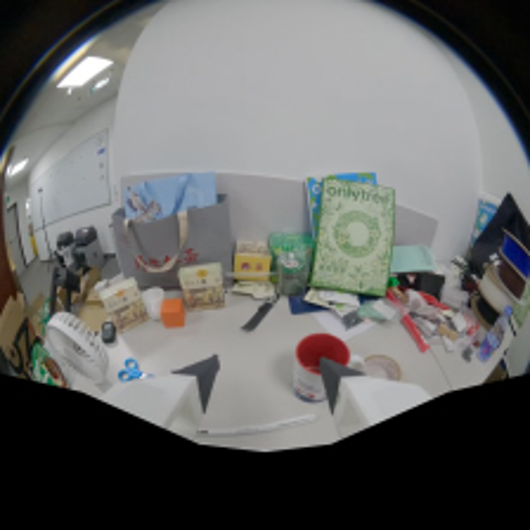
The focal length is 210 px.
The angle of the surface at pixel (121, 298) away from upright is 2°.
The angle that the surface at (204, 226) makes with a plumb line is 3°.
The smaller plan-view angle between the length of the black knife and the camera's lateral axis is 59°.
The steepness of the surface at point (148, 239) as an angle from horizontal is 89°.
